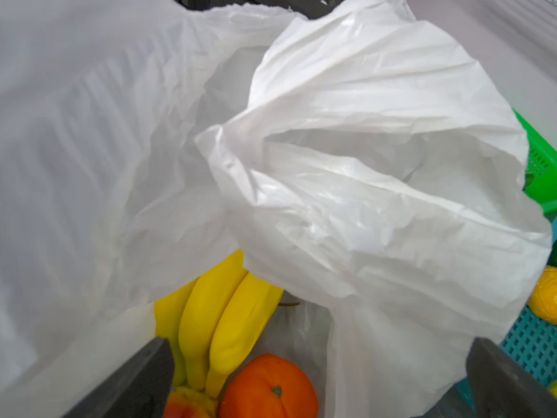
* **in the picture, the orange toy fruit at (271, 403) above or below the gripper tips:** below
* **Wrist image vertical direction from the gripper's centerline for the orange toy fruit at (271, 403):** down
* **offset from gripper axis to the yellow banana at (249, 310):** left 49 mm, down 102 mm
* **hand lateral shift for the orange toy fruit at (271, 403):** left 31 mm
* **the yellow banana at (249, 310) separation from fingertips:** 156 mm
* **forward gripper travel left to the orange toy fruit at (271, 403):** 69 mm
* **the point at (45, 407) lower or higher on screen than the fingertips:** lower
